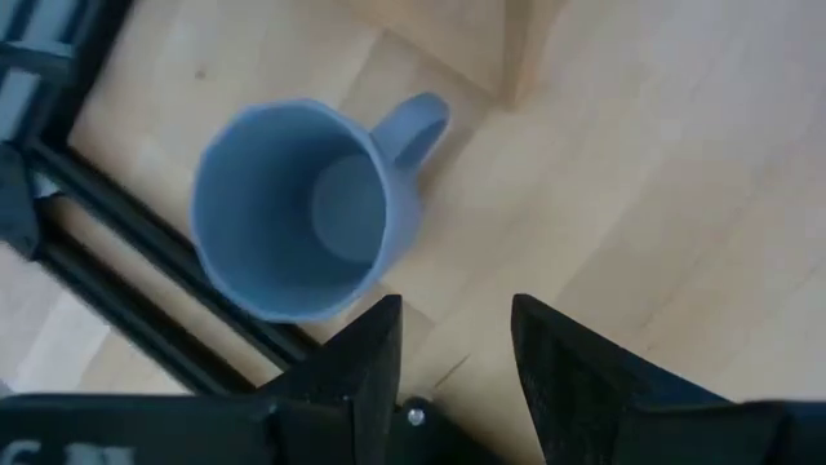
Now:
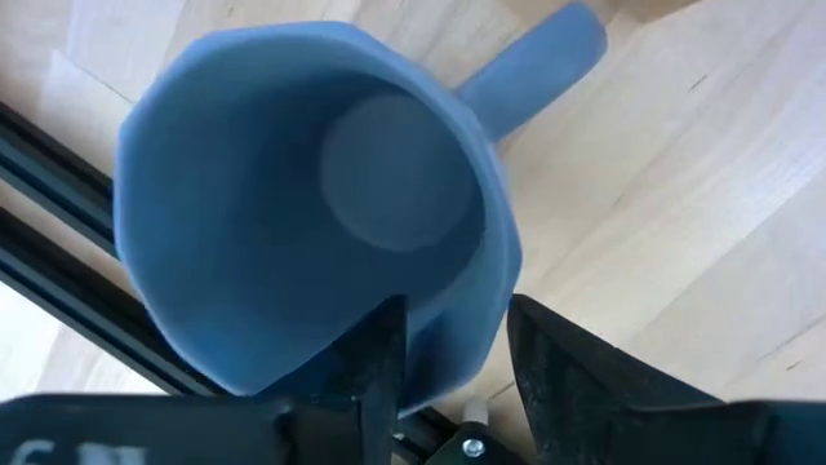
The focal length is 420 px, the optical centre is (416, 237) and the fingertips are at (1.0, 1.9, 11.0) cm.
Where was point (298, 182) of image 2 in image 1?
[295, 210]
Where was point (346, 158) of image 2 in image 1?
[328, 196]
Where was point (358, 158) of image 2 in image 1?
[335, 195]
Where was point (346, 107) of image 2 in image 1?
[328, 163]
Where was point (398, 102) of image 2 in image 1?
[358, 159]
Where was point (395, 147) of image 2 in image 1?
[359, 188]
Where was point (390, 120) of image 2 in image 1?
[354, 171]
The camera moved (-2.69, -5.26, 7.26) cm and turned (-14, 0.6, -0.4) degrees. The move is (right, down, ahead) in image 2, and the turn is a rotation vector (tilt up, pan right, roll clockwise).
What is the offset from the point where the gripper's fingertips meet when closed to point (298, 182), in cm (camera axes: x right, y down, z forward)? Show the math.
In image 1: (295, 210)
Lens distortion: small
Corrected for the turn = (295, 210) rotated by (14, -0.6, 0.4) degrees = (285, 102)
Parallax in y = 102 - 182 = -80 px
Pixels from centre = 102 - 237 = -135 px
Depth = (focal length · move down - pixels from centre · move ahead) / parallax = (420 · (-5.26) - (-135) · 7.26) / (-80) = (-2209.2 - (-980.1)) / (-80) = -1229.1 / (-80) = 15.4 cm
Right of the camera = (x - centre x) · depth / focal length = (298 - 416) · 15.4 / 420 = -4.3 cm
Down from the camera = (y - centre y) · depth / focal length = (182 - 237) · 15.4 / 420 = -2.0 cm
Offset = (right, down, depth) - fingertips = (-4.3, -2.0, 15.4) - (1.0, 1.9, 11.0) = (-5.3, -3.9, 4.4) cm
Would closing now pinch that exact spot? no
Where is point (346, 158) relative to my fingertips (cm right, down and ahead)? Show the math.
In image 1: (328, 196)
Lens distortion: small
Corrected for the turn = (328, 196) rotated by (14, -0.6, 0.4) degrees = (319, 87)
Parallax in y = 87 - 158 = -71 px
Pixels from centre = 87 - 237 = -150 px
Depth = (focal length · move down - pixels from centre · move ahead) / parallax = (420 · (-5.26) - (-150) · 7.26) / (-71) = (-2209.2 - (-1089)) / (-71) = -1120.2 / (-71) = 15.8 cm
Right of the camera = (x - centre x) · depth / focal length = (346 - 416) · 15.8 / 420 = -2.6 cm
Down from the camera = (y - centre y) · depth / focal length = (158 - 237) · 15.8 / 420 = -3.0 cm
Offset = (right, down, depth) - fingertips = (-2.6, -3.0, 15.8) - (1.0, 1.9, 11.0) = (-3.6, -4.9, 4.8) cm
Would closing now pinch that exact spot? no
